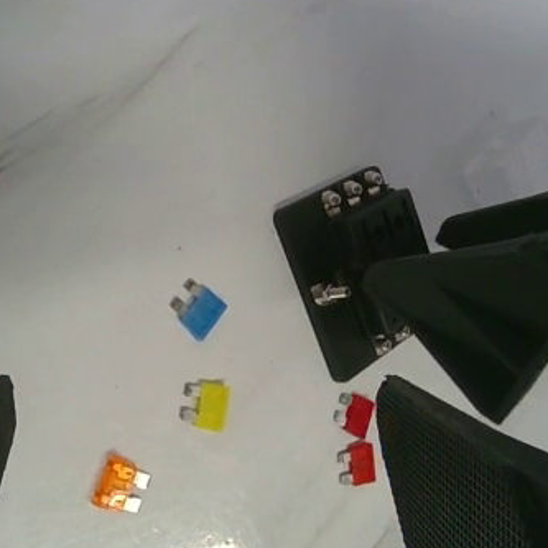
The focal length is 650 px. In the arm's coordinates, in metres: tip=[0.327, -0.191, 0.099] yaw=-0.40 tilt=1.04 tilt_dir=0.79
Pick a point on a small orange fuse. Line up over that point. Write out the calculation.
Small orange fuse: pixel (122, 478)
Where the gripper would land: (36, 370)
Gap right in the image ≈ 0.032 m
Gap up in the image ≈ -0.041 m
Image right, in the arm's axes = (cos(yaw), sin(yaw)) = (cos(-0.40), sin(-0.40)) = (0.921, -0.389)
Image up, in the arm's axes = (-sin(yaw), cos(yaw)) = (0.389, 0.921)
Move = gap right · image right + gap up · image up = 0.032 · (0.921, -0.389) + (-0.041) · (0.389, 0.921) = (0.014, -0.050) m
New position = tip + move = (0.327, -0.191) + (0.014, -0.050) = (0.341, -0.241) m
Length of the move = √(0.014² + (-0.050)²) = 0.052 m
Already lined up (within 0.02 m)? 0.052 ≥ 0.02, so no
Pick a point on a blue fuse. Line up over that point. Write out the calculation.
Blue fuse: pixel (203, 308)
Where the gripper would land: (36, 370)
Gap right in the image ≈ 0.068 m
Gap up in the image ≈ 0.024 m
Image right, in the arm's axes = (cos(yaw), sin(yaw)) = (cos(-0.40), sin(-0.40)) = (0.921, -0.389)
Image up, in the arm's axes = (-sin(yaw), cos(yaw)) = (0.389, 0.921)
Move = gap right · image right + gap up · image up = 0.068 · (0.921, -0.389) + 0.024 · (0.389, 0.921) = (0.072, -0.004) m
New position = tip + move = (0.327, -0.191) + (0.072, -0.004) = (0.399, -0.195) m
Length of the move = √(0.072² + (-0.004)²) = 0.072 m
Already lined up (within 0.02 m)? 0.072 ≥ 0.02, so no
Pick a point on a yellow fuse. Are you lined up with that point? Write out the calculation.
Yellow fuse: pixel (211, 395)
Where the gripper would land: (36, 370)
Gap right in the image ≈ 0.072 m
Gap up in the image ≈ -0.011 m
Image right, in the arm's axes = (cos(yaw), sin(yaw)) = (cos(-0.40), sin(-0.40)) = (0.921, -0.389)
Image up, in the arm's axes = (-sin(yaw), cos(yaw)) = (0.389, 0.921)
Move = gap right · image right + gap up · image up = 0.072 · (0.921, -0.389) + (-0.011) · (0.389, 0.921) = (0.062, -0.038) m
New position = tip + move = (0.327, -0.191) + (0.062, -0.038) = (0.389, -0.229) m
Length of the move = √(0.062² + (-0.038)²) = 0.073 m
Lined up (within 0.02 m)? 0.073 ≥ 0.02, so no
